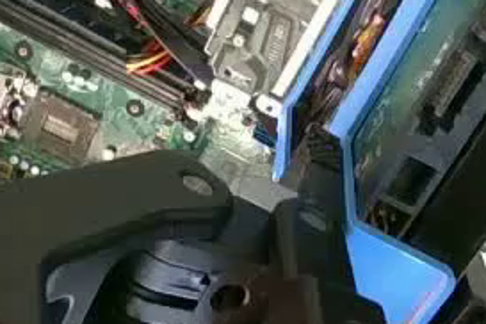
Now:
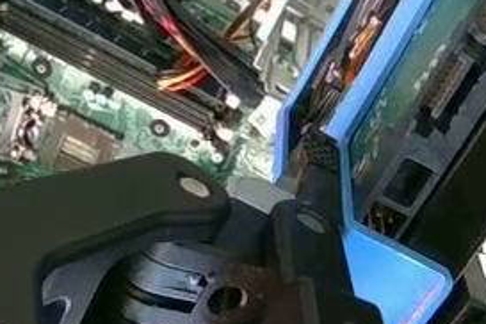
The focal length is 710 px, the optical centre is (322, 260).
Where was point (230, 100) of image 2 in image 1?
[197, 82]
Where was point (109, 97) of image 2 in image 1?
[87, 78]
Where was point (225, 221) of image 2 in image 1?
on the gripper
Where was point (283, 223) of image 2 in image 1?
on the gripper
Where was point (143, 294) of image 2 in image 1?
on the gripper
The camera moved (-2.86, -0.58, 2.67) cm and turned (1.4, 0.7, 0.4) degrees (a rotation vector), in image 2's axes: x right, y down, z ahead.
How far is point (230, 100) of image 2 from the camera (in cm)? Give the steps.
Match in image 1: (197, 82)
Lens distortion: small
Corrected for the turn = (197, 82) rotated by (-1.4, -0.7, -0.4) degrees = (188, 101)
Disparity in x = 188 - 230 = -42 px
Pixels from centre = 188 - 322 = -134 px
Depth = (focal length · move right - pixels from centre · move ahead) / disparity = (710 · (-2.86) - (-134) · 2.67) / (-42) = (-2030.6 - (-357.78)) / (-42) = -1672.82 / (-42) = 39.8 cm
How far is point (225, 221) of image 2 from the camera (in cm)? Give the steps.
Match in image 1: it moves with the camera, so can't triangulate
Depth ≈ 11.3 cm
